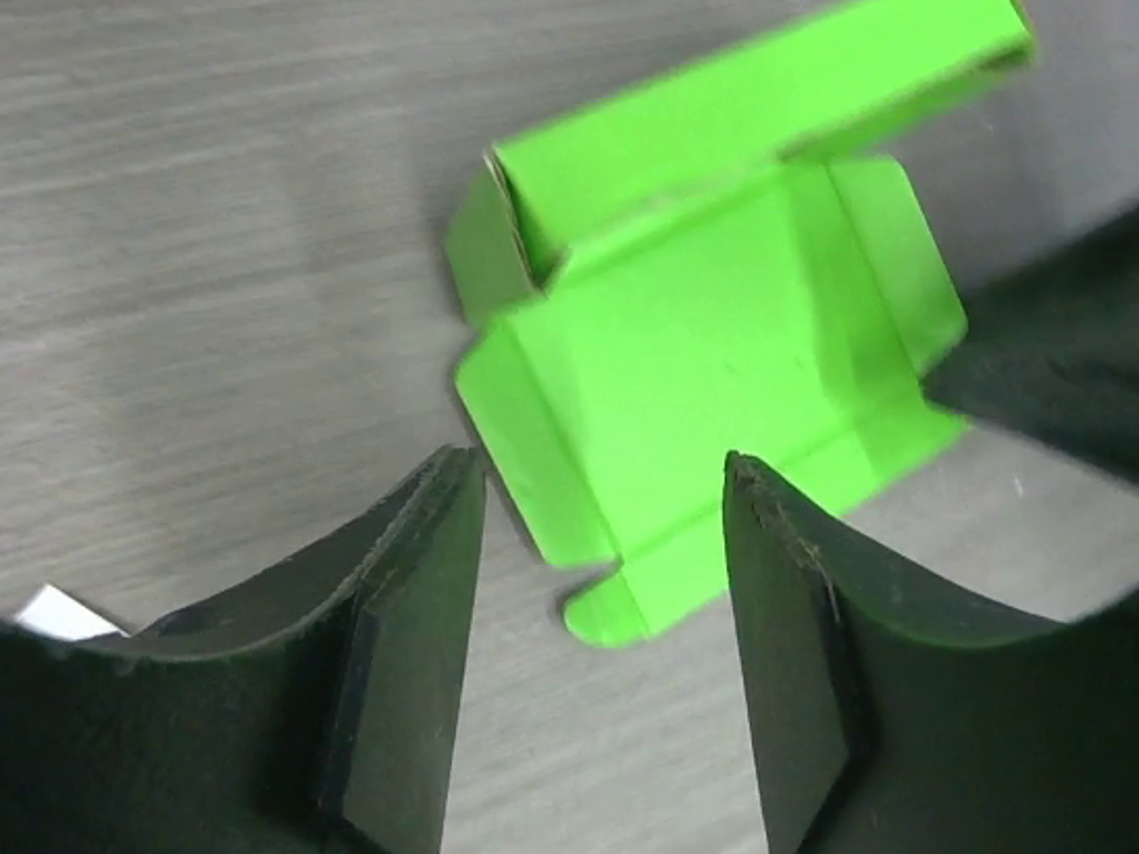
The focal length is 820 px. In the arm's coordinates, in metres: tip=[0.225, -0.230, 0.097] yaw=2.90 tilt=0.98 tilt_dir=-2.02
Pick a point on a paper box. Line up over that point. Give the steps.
Paper box: at (694, 275)
Spot straight below the gripper: (513, 452)
Offset right in the picture ≈ 0.054 m
Offset up in the picture ≈ 0.052 m
Picture right, in the arm's axes = (cos(yaw), sin(yaw)) = (cos(2.90), sin(2.90)) = (-0.971, 0.239)
Picture up, in the arm's axes = (-sin(yaw), cos(yaw)) = (-0.239, -0.971)
Move = offset right · picture right + offset up · picture up = 0.054 · (-0.971, 0.239) + 0.052 · (-0.239, -0.971) = (-0.065, -0.038) m
Target = tip + move = (0.225, -0.230) + (-0.065, -0.038) = (0.160, -0.268) m
Distance to move = √((-0.065)² + (-0.038)²) = 0.075 m
Lined up before moving (within 0.02 m)? 0.075 ≥ 0.02, so no
